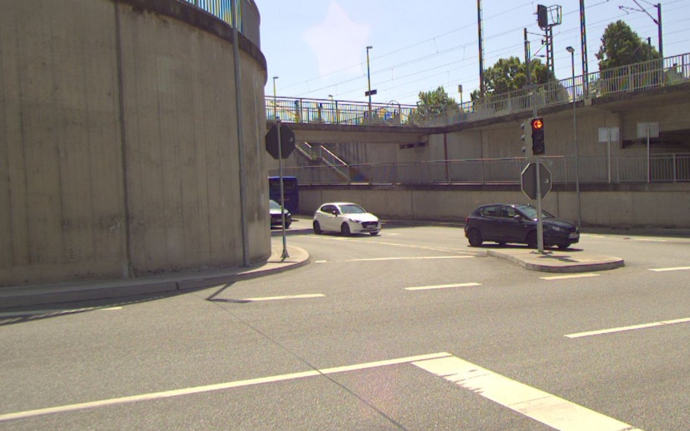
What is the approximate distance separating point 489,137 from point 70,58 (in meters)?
29.5

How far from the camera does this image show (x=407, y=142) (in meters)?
40.2

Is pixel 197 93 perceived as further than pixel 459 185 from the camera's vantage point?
No

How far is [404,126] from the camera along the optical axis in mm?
36070

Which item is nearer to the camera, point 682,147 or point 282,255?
point 282,255

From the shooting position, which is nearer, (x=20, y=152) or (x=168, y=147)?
(x=20, y=152)

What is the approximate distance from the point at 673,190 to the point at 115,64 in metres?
24.6

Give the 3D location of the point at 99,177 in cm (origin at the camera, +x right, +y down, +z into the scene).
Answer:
(-403, -61, 1009)

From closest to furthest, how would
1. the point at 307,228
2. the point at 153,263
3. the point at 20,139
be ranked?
the point at 20,139 → the point at 153,263 → the point at 307,228

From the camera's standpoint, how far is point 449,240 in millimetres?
20828

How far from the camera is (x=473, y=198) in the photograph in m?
32.4

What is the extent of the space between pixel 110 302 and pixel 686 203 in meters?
25.7

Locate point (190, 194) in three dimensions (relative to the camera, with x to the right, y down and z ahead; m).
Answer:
(-3.03, -0.40, 11.98)

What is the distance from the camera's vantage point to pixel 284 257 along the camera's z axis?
14790mm

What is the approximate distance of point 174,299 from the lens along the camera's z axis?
8.46m

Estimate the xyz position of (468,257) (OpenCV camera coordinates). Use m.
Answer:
(3.05, 0.98, 14.48)

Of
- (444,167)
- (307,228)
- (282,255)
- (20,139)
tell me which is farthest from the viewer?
(444,167)

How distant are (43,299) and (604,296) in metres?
7.87

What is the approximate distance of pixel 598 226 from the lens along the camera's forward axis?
87.7 ft

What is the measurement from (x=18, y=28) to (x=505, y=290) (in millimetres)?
8306

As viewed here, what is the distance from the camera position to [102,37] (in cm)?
1015

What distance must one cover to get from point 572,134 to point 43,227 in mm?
28075

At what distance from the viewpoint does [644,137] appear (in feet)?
86.7
